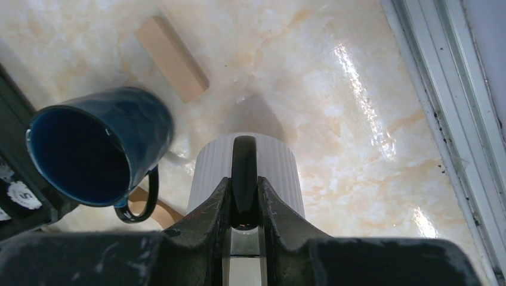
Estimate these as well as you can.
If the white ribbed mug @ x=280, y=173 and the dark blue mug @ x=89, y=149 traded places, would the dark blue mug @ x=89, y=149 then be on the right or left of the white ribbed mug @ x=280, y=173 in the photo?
right
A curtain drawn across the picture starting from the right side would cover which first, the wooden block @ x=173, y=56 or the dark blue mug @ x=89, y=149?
the wooden block
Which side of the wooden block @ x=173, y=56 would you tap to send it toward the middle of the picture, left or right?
left
